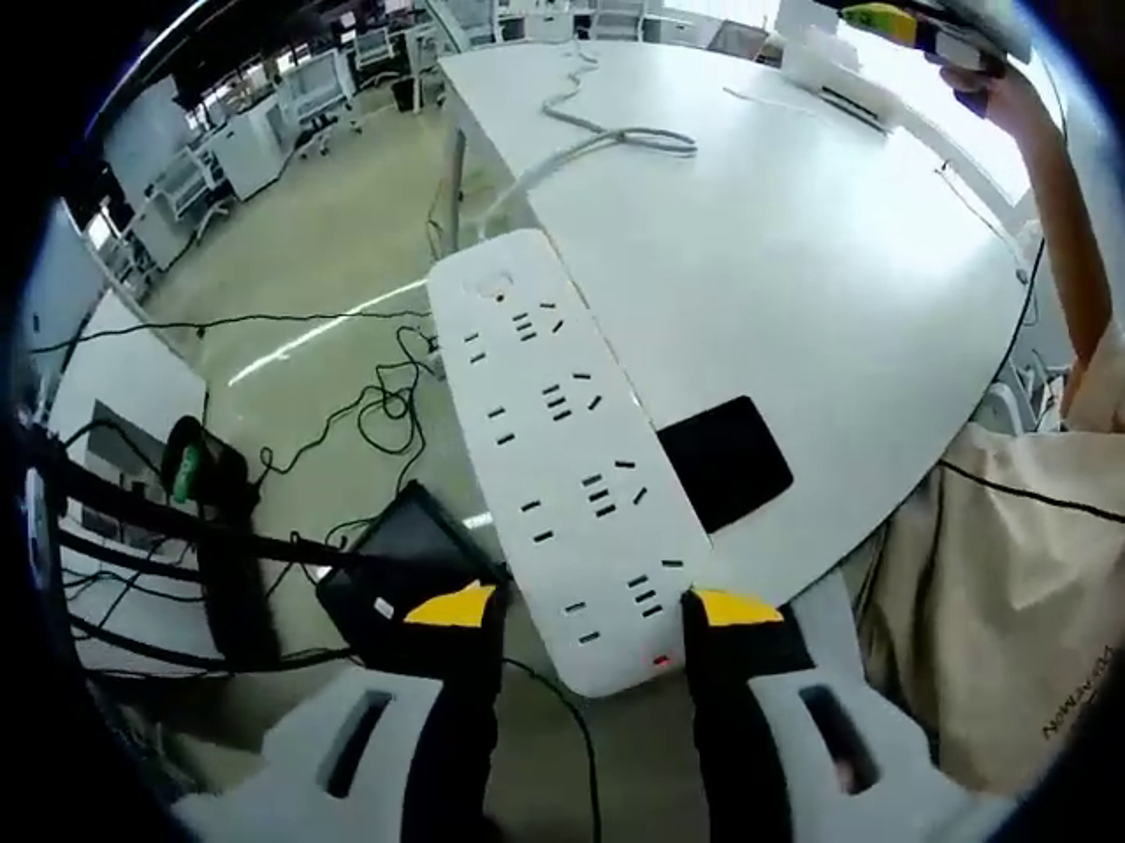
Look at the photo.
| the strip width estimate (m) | 0.072 |
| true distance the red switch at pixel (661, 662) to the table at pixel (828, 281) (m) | 0.259 |
